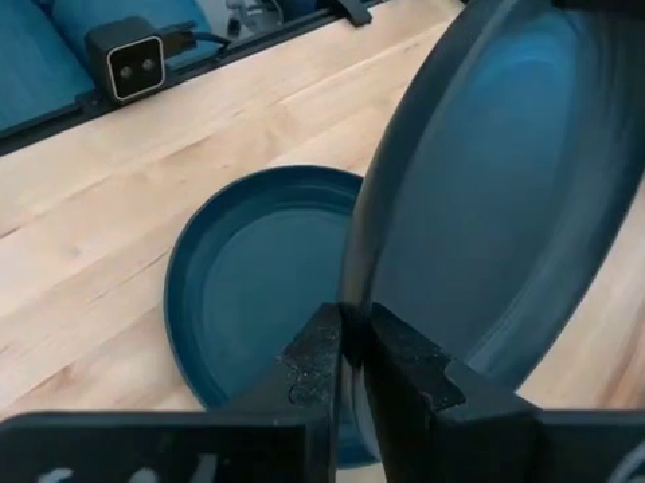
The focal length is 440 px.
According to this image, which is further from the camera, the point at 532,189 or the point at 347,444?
the point at 347,444

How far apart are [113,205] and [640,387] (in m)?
0.420

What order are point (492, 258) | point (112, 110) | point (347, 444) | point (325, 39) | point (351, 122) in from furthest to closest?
point (325, 39) > point (351, 122) > point (112, 110) > point (347, 444) > point (492, 258)

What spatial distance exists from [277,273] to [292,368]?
225 mm

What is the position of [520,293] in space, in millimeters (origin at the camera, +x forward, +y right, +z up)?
(194, 88, -23)

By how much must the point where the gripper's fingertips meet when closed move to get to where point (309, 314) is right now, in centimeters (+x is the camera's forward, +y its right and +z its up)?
(17.7, -1.7, -2.8)

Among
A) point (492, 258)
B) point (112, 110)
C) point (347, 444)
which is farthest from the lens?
point (112, 110)

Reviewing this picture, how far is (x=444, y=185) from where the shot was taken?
13.8cm

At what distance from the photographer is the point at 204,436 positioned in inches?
1.37

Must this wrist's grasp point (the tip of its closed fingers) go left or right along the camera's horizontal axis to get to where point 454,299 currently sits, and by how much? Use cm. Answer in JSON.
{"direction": "right", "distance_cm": 4.1}

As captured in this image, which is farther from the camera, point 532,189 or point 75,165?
point 75,165

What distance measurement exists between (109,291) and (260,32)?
0.291 metres

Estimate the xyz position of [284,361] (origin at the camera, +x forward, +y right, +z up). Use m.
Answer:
(0.073, -0.006, -0.020)

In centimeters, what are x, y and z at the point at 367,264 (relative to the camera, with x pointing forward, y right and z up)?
(9.4, 1.0, -0.5)

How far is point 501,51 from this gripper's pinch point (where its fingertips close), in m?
0.090

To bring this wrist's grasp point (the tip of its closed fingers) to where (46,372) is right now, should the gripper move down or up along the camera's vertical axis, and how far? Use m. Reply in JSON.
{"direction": "down", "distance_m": 0.053}

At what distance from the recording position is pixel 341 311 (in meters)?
0.098

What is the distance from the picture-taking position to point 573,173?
0.185 m

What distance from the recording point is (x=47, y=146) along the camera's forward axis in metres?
0.302

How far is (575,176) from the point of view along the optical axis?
0.187 meters

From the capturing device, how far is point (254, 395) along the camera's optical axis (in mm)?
61

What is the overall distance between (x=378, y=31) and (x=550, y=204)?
36.1 cm

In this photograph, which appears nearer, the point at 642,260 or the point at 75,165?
the point at 75,165

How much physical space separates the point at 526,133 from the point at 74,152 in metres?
0.290

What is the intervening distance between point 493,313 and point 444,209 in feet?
0.224

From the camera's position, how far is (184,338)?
24.8 cm

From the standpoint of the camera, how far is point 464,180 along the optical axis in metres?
0.145
